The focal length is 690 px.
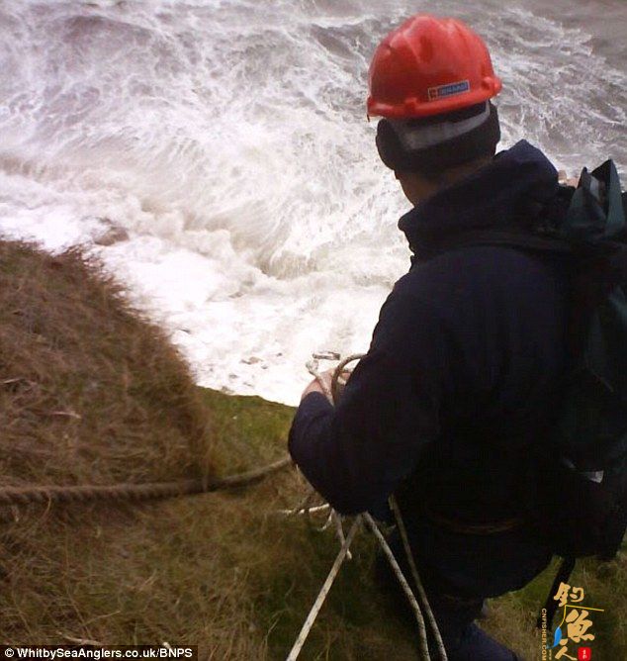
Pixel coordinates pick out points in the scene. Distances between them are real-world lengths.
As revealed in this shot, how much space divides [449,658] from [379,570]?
0.45m

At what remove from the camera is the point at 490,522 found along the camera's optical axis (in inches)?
90.8

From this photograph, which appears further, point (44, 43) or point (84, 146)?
point (44, 43)

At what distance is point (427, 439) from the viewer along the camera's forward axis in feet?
6.14

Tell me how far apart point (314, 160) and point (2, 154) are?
3.52m

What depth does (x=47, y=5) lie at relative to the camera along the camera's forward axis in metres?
10.9

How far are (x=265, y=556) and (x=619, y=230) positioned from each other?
1721 millimetres

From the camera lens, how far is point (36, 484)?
90.8 inches

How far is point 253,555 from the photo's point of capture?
2.64 metres

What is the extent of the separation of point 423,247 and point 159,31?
10.1 m

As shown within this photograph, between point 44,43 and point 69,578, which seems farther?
point 44,43

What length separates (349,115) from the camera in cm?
934

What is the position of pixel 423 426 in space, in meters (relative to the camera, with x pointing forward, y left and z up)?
(1.83, -0.29, -0.26)

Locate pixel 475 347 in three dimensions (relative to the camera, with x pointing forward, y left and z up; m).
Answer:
(1.75, -0.41, -0.04)

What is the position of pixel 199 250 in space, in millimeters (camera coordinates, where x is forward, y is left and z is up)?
(6570, 1088, 759)

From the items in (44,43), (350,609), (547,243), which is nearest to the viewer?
(547,243)

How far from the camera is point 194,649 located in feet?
7.20

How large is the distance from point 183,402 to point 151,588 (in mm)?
899

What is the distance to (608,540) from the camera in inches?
87.7

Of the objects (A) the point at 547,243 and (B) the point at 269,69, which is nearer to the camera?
(A) the point at 547,243

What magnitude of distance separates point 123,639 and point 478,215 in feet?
5.39

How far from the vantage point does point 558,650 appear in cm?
350

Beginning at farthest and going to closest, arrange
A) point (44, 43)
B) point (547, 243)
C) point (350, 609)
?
point (44, 43), point (350, 609), point (547, 243)
